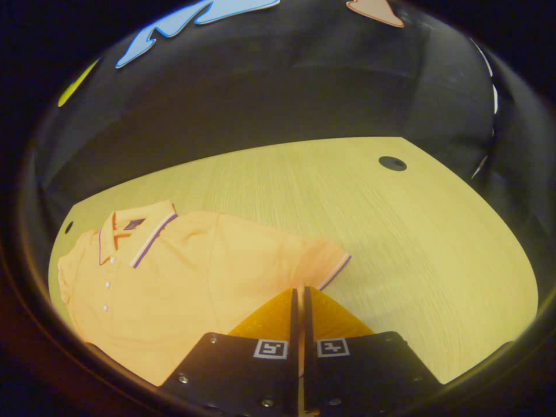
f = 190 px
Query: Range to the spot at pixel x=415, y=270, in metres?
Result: 0.134 metres
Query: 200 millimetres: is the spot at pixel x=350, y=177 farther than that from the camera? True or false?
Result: true
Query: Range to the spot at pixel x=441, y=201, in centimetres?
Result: 19.3 centimetres
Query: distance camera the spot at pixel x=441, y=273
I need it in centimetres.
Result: 12.2 centimetres
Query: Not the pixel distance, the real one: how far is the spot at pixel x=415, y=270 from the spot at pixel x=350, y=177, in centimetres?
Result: 17.6 centimetres
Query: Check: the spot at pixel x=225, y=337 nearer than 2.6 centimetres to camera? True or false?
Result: false
